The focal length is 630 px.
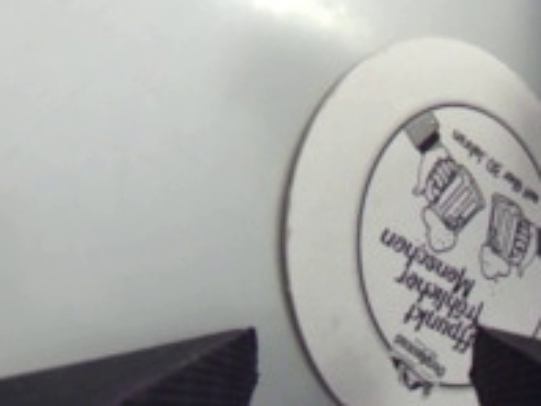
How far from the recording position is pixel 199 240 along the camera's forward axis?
0.383 ft

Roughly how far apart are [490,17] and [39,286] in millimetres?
133

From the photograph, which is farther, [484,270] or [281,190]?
[484,270]

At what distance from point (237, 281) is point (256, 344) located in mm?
13

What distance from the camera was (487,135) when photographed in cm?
15.4

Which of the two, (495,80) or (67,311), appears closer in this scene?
(67,311)

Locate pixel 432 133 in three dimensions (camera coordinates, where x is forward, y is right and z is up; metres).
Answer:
(0.145, 0.039, 0.017)

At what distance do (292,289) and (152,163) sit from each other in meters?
0.038

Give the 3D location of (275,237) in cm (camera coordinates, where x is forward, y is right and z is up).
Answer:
(12.5, 0.1, -0.7)

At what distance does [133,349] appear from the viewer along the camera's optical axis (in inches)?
4.30

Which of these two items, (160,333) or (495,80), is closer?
(160,333)

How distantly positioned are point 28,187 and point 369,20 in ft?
0.277

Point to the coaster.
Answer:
[429,248]

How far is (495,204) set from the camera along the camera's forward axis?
0.502 ft

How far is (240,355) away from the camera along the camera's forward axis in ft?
0.399

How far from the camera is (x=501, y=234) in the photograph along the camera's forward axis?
15.4cm

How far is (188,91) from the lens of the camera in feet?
0.387

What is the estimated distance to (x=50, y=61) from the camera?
0.106 metres
